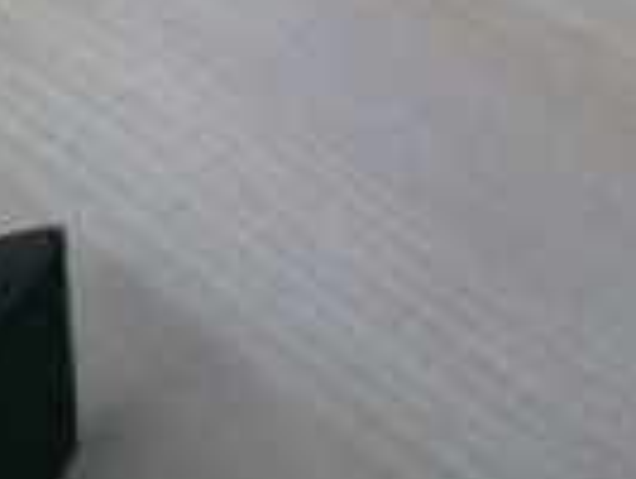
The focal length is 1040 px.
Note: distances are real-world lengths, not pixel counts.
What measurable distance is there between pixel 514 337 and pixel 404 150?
0.03m

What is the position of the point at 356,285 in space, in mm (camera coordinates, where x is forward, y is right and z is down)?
(113, 4, 5)

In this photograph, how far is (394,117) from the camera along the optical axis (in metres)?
0.12

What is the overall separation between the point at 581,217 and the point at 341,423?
35mm

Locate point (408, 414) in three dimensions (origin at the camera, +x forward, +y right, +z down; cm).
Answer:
(10.6, 0.9, 1.8)

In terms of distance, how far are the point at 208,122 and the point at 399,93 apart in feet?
0.07

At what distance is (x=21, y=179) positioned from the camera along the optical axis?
121 mm

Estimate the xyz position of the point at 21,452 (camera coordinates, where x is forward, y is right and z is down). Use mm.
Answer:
(80, -22, 16)

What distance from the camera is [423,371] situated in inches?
4.25

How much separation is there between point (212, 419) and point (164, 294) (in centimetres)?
1.5

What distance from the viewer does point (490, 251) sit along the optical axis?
4.48 inches

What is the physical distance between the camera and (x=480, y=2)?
13.0cm

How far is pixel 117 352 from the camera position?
0.11m

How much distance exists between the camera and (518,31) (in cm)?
12.7

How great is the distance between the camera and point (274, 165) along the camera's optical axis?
120mm

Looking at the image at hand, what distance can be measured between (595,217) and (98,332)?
0.06 m

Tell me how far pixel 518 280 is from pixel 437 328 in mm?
11

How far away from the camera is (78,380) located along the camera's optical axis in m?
0.11
